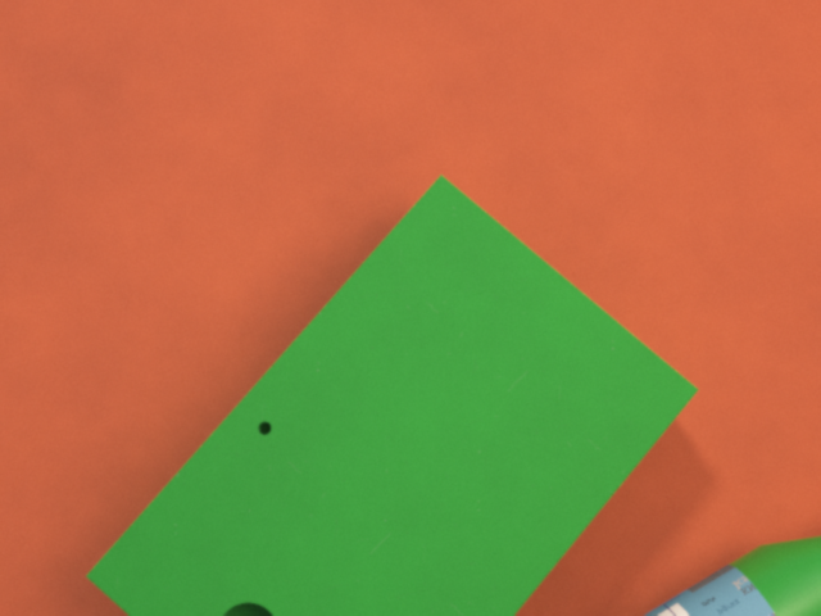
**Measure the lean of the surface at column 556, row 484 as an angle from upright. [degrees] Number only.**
90

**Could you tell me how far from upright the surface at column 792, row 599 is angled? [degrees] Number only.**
74

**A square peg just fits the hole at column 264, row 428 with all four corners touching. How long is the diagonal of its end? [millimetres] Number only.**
5

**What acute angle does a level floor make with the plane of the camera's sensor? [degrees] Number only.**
10

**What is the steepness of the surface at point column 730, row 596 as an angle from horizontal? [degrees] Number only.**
47

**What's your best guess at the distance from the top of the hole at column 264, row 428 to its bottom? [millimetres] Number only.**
8

